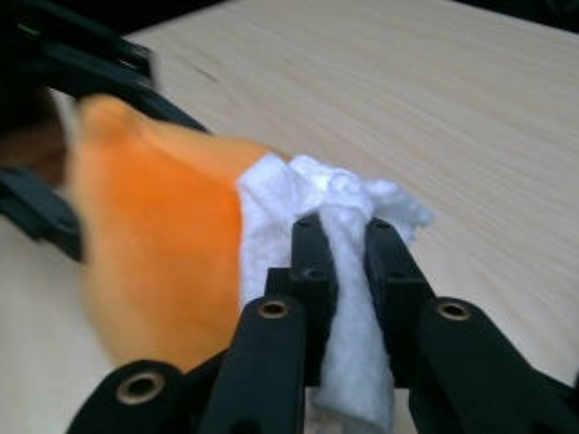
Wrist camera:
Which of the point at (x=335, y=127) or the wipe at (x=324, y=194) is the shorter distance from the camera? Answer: the wipe at (x=324, y=194)
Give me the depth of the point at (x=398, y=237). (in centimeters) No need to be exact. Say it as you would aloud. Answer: nine centimetres
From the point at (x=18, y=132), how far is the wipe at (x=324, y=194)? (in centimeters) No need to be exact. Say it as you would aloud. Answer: seventeen centimetres
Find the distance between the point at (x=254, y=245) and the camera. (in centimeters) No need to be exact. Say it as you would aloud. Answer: ten centimetres
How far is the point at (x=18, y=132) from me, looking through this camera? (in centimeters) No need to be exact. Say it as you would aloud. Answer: twenty centimetres
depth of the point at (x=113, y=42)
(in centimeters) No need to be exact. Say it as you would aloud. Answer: nineteen centimetres
